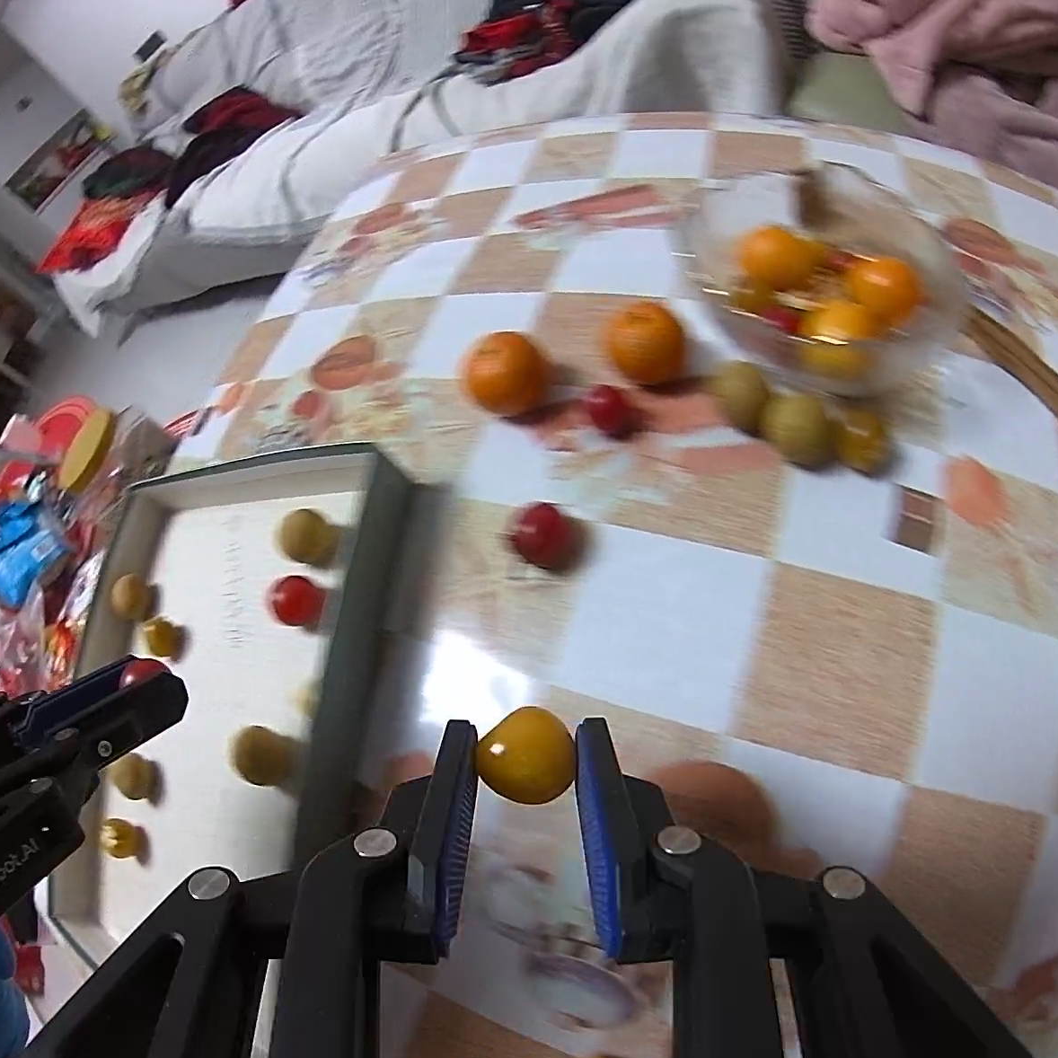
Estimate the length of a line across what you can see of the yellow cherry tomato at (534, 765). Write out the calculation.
Actual size: about 2.0 cm
Edges: (498, 723), (560, 795)
Size in the image = sqrt((560 - 498)^2 + (795 - 723)^2) = 95 px
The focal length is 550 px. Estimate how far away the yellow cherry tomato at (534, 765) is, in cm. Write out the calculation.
Depth = focal length * actual size / size in the image = 550 * 2.0 / 95 = 11.6 cm
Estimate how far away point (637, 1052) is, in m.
0.139
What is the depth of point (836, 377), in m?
0.167
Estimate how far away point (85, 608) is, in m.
0.508
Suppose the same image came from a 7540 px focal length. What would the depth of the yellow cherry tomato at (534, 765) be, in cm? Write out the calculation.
Depth = focal length * actual size / size in the image = 7540 * 2.0 / 95 = 158.7 cm
